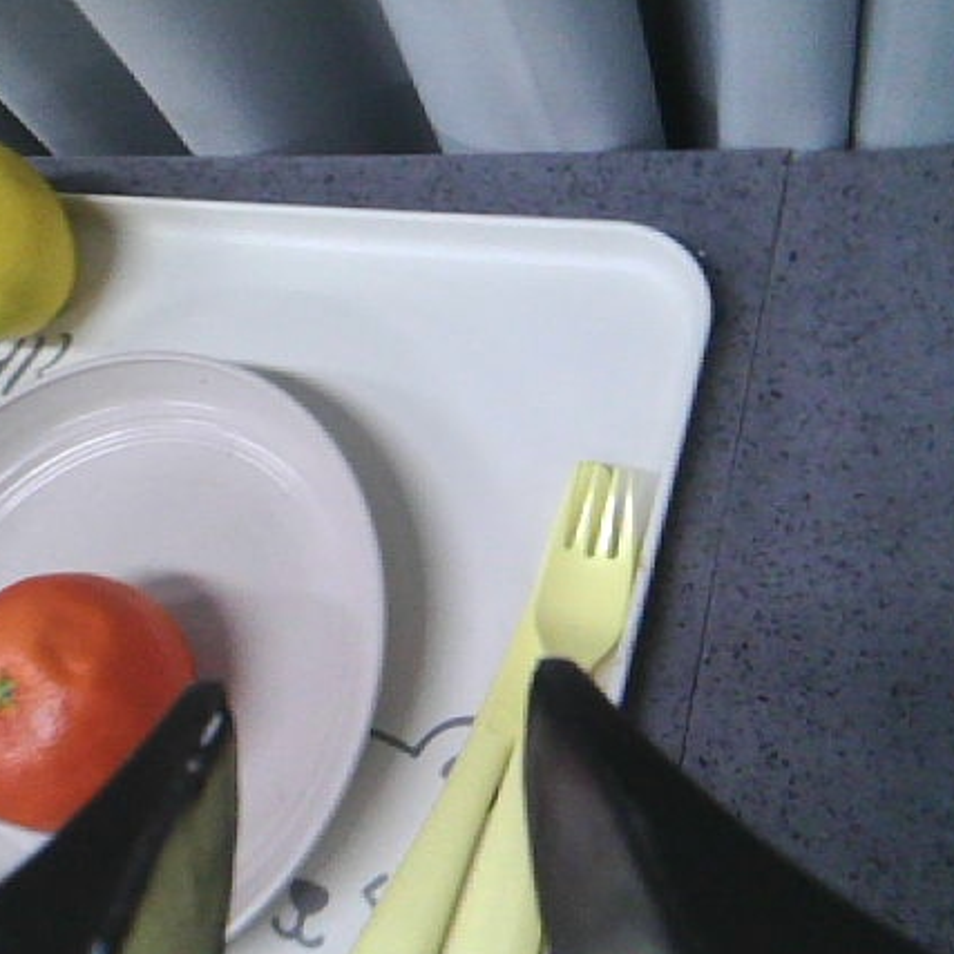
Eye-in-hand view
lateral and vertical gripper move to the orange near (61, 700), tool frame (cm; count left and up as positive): (+8, -8)
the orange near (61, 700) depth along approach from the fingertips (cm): 13
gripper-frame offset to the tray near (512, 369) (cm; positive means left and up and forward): (-4, -2, +22)
